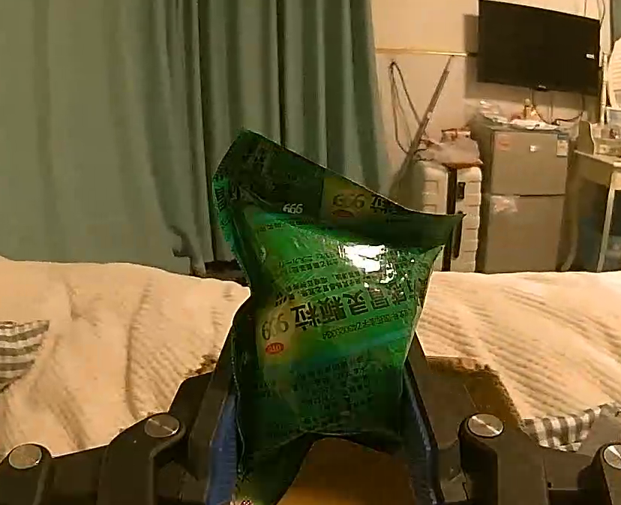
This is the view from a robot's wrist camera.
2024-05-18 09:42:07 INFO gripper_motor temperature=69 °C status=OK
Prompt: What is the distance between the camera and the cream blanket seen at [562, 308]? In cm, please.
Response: 54.6

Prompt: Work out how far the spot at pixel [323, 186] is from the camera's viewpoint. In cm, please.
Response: 9.9

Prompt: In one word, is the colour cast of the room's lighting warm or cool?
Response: Warm

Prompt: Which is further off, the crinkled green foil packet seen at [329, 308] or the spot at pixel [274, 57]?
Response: spot at pixel [274, 57]

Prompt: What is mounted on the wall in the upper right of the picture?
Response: It is a black flat-screen television.

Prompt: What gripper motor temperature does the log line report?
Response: The log line reports a gripper motor temperature of 69 °C.

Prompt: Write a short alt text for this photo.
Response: A robotic gripper holds a shiny green packet in front of a bed in a room with green curtains.

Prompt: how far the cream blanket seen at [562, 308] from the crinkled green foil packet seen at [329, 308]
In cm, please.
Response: 56.5

